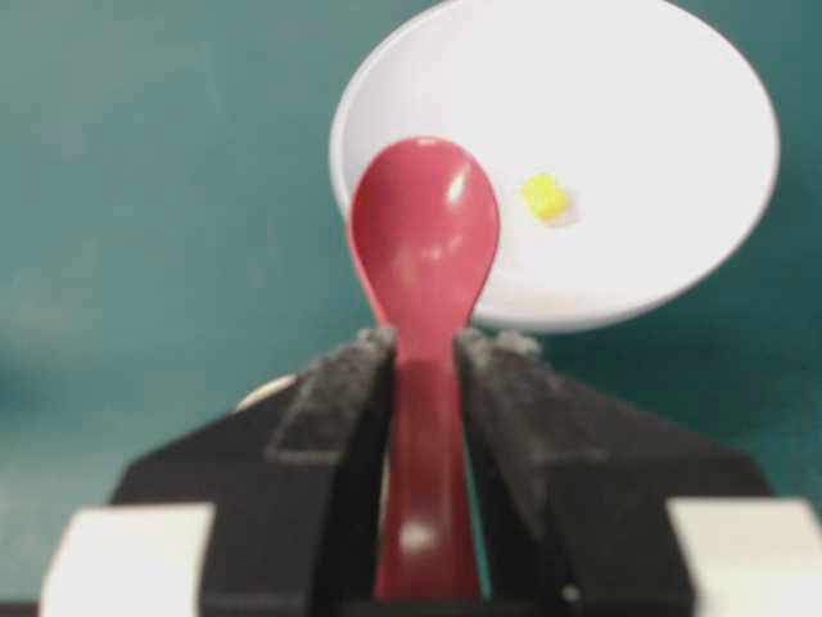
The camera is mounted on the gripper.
Query: Give me the width of the yellow block, please. Tell me briefly.
Result: Close to 1.5 cm.
Query: The yellow block is how far from the camera? Tell me briefly.
Result: Around 33.1 cm.
